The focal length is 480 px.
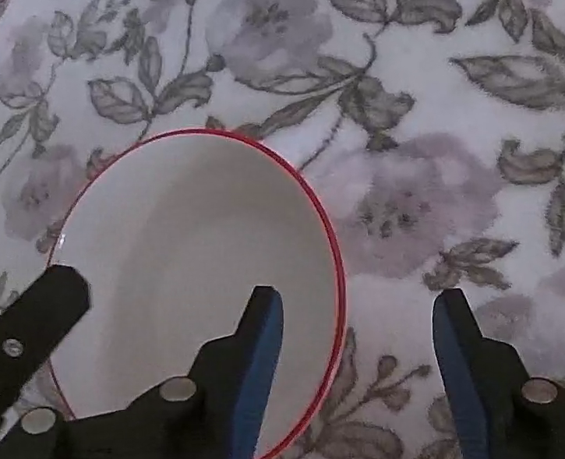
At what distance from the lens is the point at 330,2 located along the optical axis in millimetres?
223

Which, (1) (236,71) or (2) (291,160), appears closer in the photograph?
(2) (291,160)

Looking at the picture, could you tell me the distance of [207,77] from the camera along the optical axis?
0.237 meters

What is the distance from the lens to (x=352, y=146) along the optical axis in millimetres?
200

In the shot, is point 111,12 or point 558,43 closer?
point 558,43

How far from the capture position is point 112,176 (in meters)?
0.170

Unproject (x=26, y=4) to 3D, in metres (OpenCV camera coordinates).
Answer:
(-0.226, -0.180, 0.332)

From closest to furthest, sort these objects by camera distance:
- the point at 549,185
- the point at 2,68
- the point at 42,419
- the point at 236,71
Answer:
the point at 42,419
the point at 549,185
the point at 236,71
the point at 2,68

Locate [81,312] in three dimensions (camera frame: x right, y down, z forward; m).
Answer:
(-0.065, 0.027, 0.142)

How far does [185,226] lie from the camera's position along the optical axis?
21.8 cm

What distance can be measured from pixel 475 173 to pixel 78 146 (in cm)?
21.4

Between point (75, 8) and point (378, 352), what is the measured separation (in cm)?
30.6

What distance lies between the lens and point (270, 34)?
0.756 feet

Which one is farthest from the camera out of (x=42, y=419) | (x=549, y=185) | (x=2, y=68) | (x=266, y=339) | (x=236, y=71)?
(x=2, y=68)

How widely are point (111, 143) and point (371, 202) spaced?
0.148 m

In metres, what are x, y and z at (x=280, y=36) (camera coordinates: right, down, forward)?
(-0.003, -0.097, 0.228)

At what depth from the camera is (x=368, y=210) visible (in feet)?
0.627

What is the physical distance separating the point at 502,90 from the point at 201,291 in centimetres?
15.7

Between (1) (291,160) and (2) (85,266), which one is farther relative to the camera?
(1) (291,160)

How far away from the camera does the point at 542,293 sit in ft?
0.524

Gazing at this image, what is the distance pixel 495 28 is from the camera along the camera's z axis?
0.188m

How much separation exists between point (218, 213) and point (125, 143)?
75mm

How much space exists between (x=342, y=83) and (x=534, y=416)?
171 mm
